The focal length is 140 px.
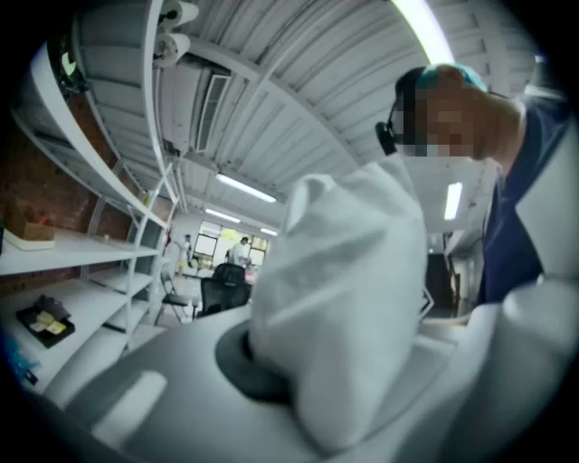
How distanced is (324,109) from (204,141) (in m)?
1.614

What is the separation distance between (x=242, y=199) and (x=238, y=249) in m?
1.515

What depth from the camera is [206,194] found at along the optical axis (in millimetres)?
3714

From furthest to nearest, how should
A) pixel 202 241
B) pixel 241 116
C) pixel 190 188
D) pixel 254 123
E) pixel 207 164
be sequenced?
pixel 202 241, pixel 190 188, pixel 207 164, pixel 254 123, pixel 241 116

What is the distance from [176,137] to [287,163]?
172.0 cm

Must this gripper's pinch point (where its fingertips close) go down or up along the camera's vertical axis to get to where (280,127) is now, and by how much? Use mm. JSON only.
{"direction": "up", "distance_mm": 1419}

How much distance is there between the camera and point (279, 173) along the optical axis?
8.054 feet

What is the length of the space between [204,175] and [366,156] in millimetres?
3371

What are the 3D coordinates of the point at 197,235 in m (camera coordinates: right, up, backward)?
(-3.653, -0.146, -4.764)

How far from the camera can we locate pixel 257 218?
4.705 meters

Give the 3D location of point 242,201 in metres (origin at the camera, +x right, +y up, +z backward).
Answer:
(-1.445, 0.916, -3.879)

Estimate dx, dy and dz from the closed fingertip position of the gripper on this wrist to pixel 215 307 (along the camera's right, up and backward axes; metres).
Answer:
(-0.728, -0.672, -1.011)

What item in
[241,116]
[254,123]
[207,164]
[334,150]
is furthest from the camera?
[207,164]

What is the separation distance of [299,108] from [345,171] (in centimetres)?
135.9

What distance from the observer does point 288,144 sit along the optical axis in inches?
70.03

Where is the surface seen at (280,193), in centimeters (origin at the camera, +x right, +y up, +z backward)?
(-23.0, 90.3, -316.4)

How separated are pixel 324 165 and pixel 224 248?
185.98 inches

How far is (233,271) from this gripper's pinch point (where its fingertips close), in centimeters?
124.2

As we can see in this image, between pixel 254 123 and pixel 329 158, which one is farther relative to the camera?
pixel 329 158

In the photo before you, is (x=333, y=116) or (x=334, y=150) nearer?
(x=333, y=116)

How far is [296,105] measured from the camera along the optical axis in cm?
101.6

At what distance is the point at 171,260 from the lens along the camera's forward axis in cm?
342.1

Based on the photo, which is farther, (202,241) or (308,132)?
(202,241)

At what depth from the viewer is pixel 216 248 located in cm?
494.2

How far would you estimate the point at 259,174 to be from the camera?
2.544 m

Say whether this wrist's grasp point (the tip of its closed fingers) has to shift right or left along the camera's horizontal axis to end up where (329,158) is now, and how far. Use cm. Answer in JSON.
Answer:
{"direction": "right", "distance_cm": 59.8}

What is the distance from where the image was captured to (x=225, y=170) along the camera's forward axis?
7.774 ft
